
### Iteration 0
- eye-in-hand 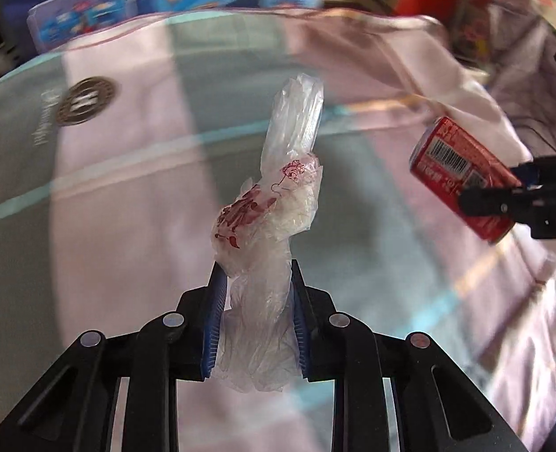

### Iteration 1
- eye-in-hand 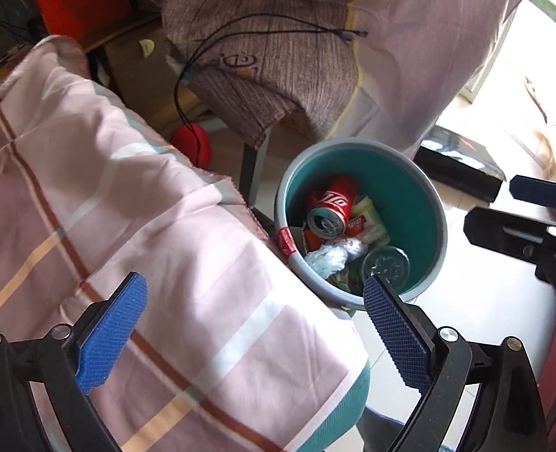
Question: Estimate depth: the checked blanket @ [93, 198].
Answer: 22.5 cm.

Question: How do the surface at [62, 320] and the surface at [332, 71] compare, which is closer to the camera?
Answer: The surface at [62, 320].

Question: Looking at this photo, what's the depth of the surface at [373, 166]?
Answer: 39.3 cm.

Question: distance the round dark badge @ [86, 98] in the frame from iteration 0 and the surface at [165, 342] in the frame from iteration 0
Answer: 29.0 cm.

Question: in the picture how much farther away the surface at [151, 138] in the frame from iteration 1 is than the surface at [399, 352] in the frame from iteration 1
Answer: 18.3 cm.

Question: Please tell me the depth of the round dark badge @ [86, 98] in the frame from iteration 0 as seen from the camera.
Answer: 22.1 cm.

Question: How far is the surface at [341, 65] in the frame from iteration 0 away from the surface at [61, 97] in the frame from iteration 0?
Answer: 35.2 cm.

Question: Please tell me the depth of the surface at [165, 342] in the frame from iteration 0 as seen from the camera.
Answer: 6.8 cm.

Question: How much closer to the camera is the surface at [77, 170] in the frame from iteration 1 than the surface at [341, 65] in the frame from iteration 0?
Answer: 7.4 cm.

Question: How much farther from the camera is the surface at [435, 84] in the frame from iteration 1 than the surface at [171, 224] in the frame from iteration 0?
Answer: 25.3 cm.

